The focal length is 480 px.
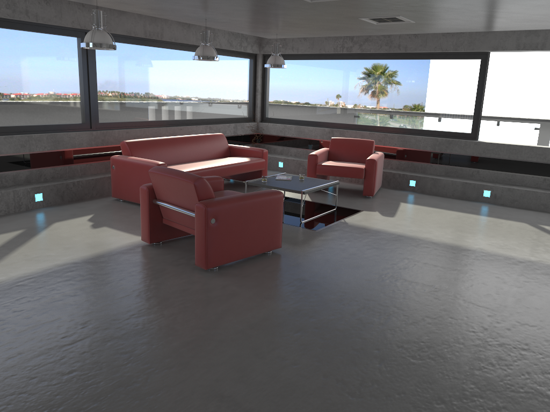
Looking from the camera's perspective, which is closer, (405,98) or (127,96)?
(127,96)

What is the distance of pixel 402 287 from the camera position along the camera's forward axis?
14.1 feet

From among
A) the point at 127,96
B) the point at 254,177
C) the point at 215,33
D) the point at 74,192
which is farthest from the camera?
the point at 215,33

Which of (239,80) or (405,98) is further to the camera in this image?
(239,80)

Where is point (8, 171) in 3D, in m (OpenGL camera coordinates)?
(-3.59, 0.47, -6.42)

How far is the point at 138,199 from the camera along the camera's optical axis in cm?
678

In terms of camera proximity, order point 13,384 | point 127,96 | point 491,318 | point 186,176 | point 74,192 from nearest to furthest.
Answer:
point 13,384 → point 491,318 → point 186,176 → point 74,192 → point 127,96

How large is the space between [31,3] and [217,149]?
11.6 feet

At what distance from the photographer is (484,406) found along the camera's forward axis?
2.69 metres

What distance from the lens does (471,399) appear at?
2741mm

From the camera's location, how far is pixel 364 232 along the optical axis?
6.00m

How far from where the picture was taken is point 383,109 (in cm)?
929

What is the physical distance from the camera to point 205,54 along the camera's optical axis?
6.77m

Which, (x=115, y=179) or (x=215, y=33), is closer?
(x=115, y=179)

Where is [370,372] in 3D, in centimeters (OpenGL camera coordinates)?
(60, -104, -298)

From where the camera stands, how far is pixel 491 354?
10.6 feet

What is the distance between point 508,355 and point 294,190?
3541mm

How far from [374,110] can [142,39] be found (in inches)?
177

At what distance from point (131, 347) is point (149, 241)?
2.06 meters

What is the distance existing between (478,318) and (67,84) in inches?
249

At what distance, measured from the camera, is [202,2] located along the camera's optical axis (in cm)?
550

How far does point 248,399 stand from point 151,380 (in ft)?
1.97

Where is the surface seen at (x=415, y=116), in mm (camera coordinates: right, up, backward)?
(2652, 1682, -8958)
